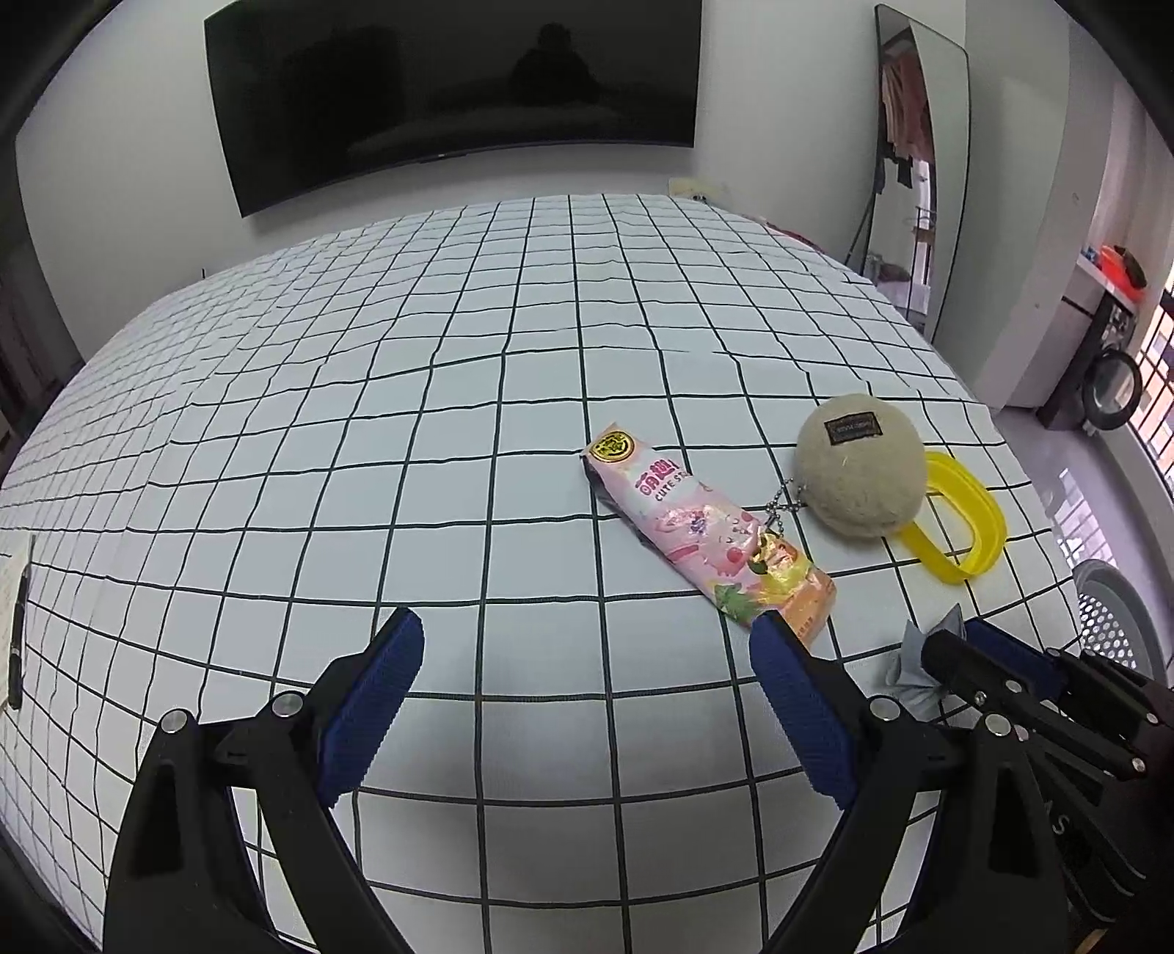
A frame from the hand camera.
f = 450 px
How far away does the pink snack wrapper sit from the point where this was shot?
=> I'd say 0.167 meters.
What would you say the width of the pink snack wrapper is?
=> About 0.034 meters across.
